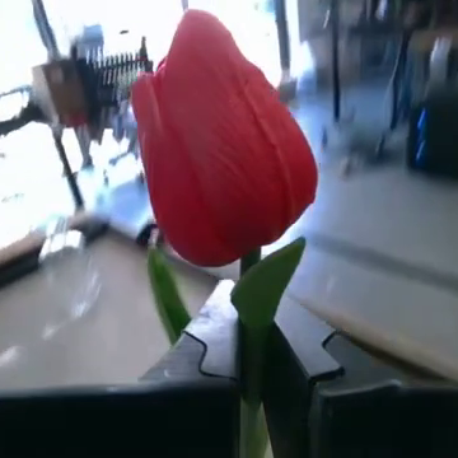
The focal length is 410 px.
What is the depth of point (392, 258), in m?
2.036
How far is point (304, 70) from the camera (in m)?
5.118
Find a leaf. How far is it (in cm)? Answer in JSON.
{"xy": [257, 291], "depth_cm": 8.9}
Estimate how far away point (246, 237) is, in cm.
8.9
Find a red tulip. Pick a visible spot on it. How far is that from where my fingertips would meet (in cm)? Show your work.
Where the fingertips would meet: at (256, 298), depth: about 10.9 cm
Red tulip: at (227, 157), depth: about 8.4 cm
Ahead = object depth - fingertip depth = 8.4 - 10.9 = -2.5 cm
Right of the fingertips: about -0.8 cm
Down from the fingertips: about -3.3 cm
Total distance = sqrt(ahead^2 + right^2 + down^2) = sqrt((-2.5)^2 + (-0.8)^2 + (-3.3)^2) = 4.2 cm
